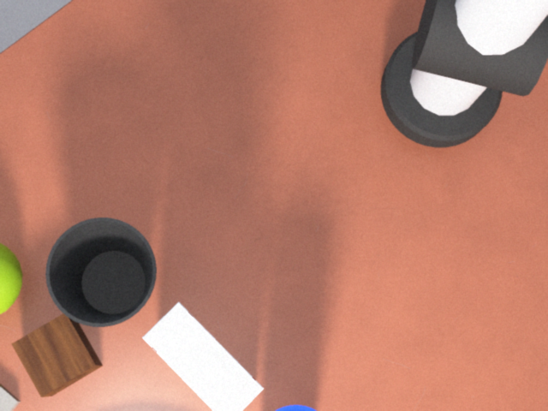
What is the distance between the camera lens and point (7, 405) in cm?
85.5

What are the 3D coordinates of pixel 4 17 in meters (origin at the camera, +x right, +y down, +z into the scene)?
(-0.438, -0.306, 1.565)

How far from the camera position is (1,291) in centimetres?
83.0

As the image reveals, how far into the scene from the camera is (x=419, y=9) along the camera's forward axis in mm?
954

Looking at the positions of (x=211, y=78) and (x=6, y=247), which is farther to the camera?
(x=211, y=78)

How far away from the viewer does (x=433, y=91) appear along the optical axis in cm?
85.2

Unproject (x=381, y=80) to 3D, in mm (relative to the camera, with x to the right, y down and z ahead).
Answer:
(104, -121, 933)

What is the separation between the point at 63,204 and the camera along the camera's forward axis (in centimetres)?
90.2

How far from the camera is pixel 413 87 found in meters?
0.895

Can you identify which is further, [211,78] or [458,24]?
[211,78]

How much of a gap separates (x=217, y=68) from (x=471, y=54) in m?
0.283

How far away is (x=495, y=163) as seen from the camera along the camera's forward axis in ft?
3.051

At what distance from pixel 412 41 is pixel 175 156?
9.80 inches

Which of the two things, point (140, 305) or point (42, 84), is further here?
point (42, 84)

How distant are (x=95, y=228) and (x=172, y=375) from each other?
15.9cm

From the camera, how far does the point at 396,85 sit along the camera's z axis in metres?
0.902

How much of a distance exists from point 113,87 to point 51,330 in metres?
0.243
